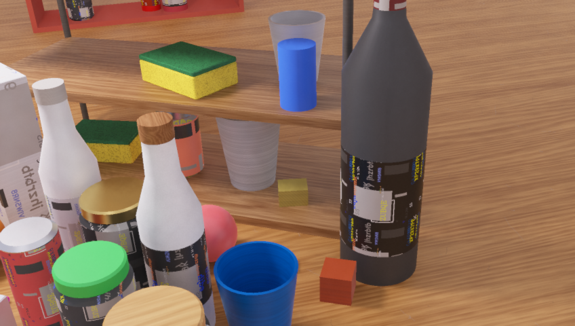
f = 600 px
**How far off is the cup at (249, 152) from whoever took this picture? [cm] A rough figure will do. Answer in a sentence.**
Measured from the camera, the cup at (249, 152) is 78 cm away.

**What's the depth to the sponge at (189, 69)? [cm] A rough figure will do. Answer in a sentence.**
The estimated depth of the sponge at (189, 69) from the camera is 71 cm.

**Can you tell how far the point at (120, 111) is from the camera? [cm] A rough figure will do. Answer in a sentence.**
The point at (120, 111) has a depth from the camera of 110 cm.

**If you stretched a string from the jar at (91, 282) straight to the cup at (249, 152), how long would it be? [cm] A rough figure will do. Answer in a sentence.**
The estimated distance from the cup at (249, 152) to the jar at (91, 282) is 35 cm.

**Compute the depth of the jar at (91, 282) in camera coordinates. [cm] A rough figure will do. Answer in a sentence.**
The range from the camera to the jar at (91, 282) is 47 cm.

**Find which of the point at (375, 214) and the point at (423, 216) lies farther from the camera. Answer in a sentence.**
From the camera's viewpoint, the farther of the point at (375, 214) and the point at (423, 216) is the point at (423, 216).

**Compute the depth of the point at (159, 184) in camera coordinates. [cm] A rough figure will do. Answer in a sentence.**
The distance between the lens and the point at (159, 184) is 52 cm.

